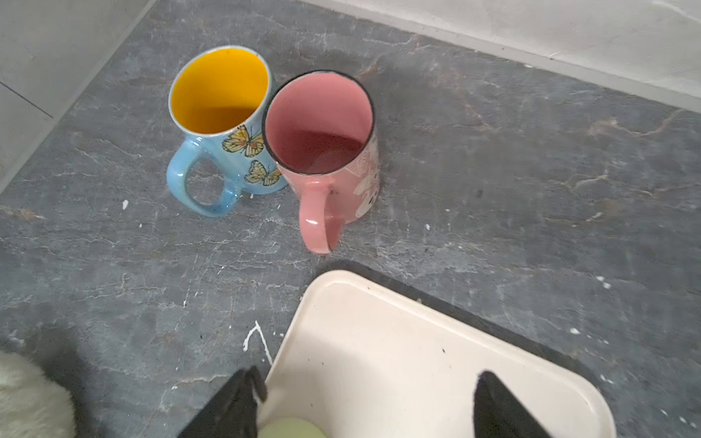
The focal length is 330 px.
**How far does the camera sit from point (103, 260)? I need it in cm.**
I'd estimate 36.3cm.

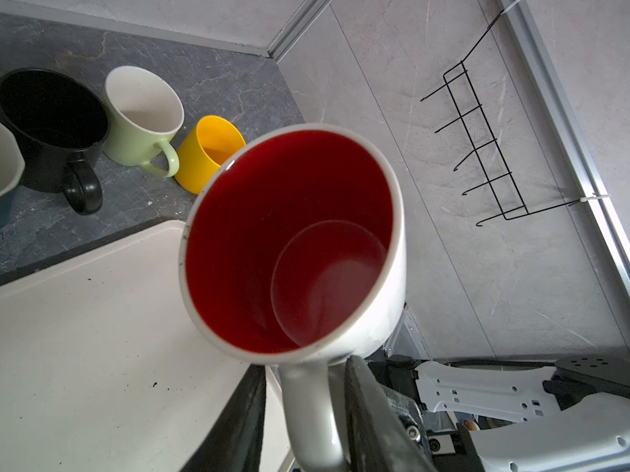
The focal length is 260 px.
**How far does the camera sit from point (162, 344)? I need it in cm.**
I'd estimate 33.2cm.

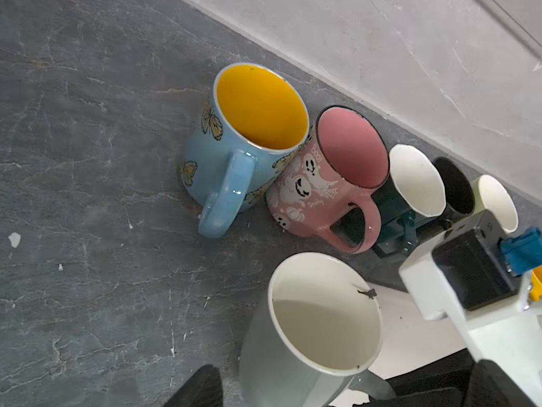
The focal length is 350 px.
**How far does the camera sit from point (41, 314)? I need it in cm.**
I'd estimate 28.3cm.

